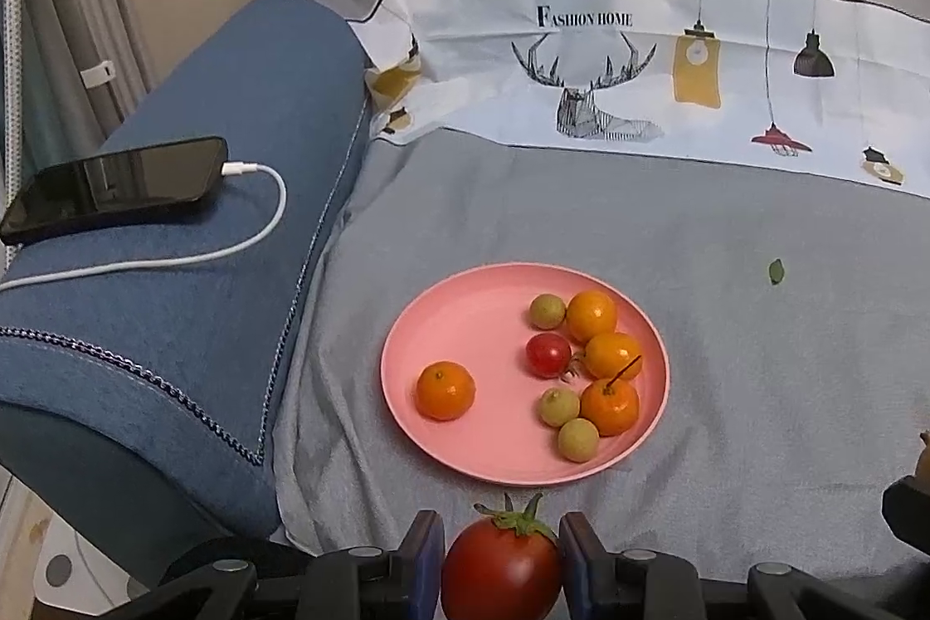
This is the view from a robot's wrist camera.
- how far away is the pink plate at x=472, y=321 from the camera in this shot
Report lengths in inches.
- 18.3in.
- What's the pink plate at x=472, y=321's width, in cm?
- 19.8cm.
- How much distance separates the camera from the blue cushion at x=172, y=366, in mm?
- 288mm.
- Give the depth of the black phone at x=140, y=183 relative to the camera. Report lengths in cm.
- 32.6cm.
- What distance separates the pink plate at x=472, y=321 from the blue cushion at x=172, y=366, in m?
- 0.234m.
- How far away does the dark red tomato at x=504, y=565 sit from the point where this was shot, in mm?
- 128mm.
